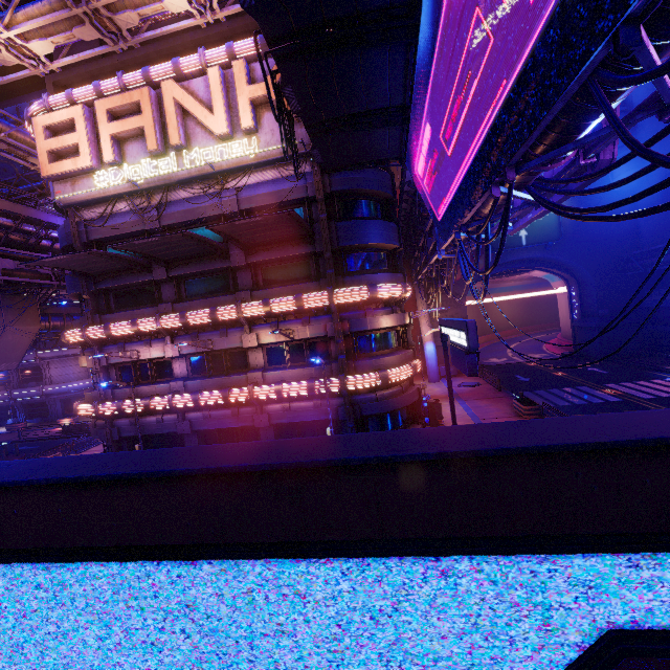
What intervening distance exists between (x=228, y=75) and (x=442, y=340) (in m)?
17.5

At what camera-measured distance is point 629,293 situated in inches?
1391

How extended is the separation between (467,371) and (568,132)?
6.01 m

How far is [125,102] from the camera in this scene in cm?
1789

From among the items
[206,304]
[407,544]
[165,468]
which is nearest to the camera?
[407,544]

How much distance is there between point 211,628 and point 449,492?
101 cm

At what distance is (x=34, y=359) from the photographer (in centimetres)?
4241

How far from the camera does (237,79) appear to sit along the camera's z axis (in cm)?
1686

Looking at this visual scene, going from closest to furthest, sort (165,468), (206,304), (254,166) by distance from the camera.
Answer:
(165,468)
(254,166)
(206,304)

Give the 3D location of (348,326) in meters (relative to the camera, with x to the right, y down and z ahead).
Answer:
(0.71, -0.49, 18.30)

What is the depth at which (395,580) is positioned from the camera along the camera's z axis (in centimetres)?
110

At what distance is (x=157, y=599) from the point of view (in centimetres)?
125

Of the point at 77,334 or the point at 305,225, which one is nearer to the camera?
the point at 305,225

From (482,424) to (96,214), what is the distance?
25287 mm

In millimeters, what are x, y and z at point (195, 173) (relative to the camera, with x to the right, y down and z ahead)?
(-7601, -8796, 18219)

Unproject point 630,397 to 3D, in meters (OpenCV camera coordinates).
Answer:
(20.48, 4.31, 23.20)

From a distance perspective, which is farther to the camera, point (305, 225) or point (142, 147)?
point (142, 147)

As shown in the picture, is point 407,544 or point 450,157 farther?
point 450,157

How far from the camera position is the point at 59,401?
4312cm

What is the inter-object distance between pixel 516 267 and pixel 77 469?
44870 millimetres

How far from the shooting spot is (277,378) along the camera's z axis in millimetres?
19266

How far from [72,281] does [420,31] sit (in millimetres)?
22893

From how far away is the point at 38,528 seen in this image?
126cm
